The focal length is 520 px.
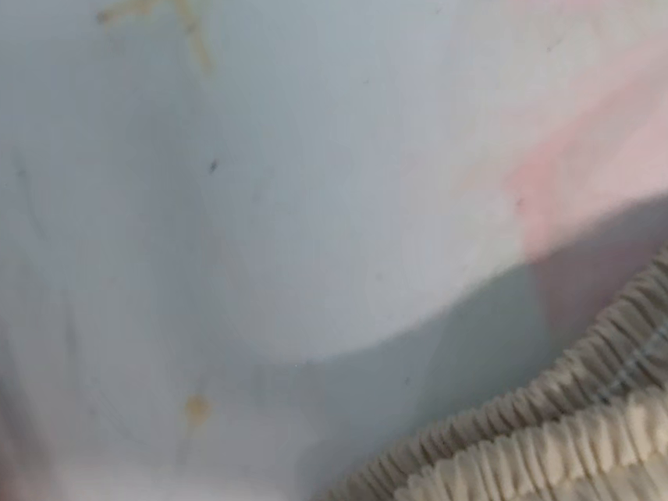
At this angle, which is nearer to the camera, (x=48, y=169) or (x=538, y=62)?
(x=538, y=62)

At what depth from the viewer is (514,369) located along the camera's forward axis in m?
0.096

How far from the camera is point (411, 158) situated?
96 mm

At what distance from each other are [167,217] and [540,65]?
0.073m

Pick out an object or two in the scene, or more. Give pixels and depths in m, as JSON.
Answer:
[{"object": "waistband", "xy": [648, 463], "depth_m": 0.091}]

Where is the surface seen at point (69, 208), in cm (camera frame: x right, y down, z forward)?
(-4.9, -0.7, 10.9)

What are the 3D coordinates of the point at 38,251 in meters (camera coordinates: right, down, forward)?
(-0.056, 0.001, 0.112)

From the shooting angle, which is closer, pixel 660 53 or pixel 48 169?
pixel 660 53

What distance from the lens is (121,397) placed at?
0.112 metres

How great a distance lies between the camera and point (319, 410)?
0.104m

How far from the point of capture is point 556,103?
89 mm

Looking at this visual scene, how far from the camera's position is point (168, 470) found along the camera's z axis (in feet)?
0.369

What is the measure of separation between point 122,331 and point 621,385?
3.90 inches

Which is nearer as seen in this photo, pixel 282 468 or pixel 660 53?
pixel 660 53

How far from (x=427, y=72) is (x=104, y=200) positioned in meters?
0.064

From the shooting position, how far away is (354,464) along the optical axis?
0.342 feet

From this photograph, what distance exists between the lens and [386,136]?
0.315 feet

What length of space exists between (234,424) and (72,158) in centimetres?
5.6
